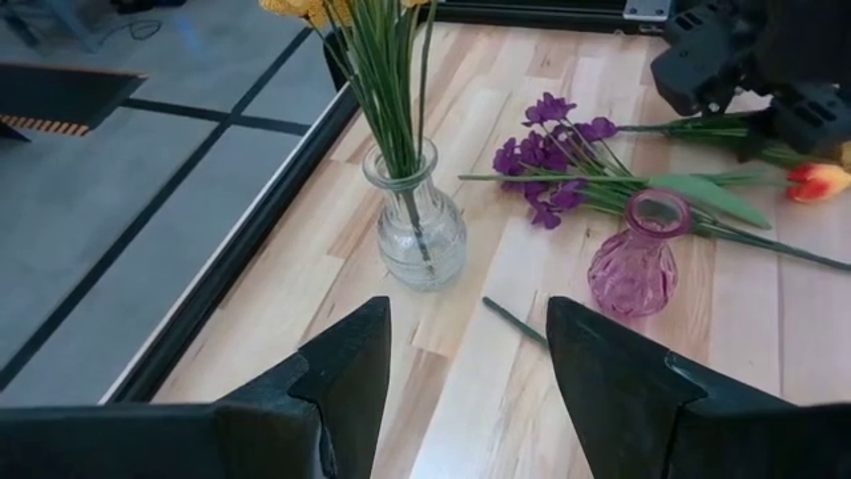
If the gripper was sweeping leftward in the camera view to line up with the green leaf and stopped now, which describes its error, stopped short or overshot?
overshot

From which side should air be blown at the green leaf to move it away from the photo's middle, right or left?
left

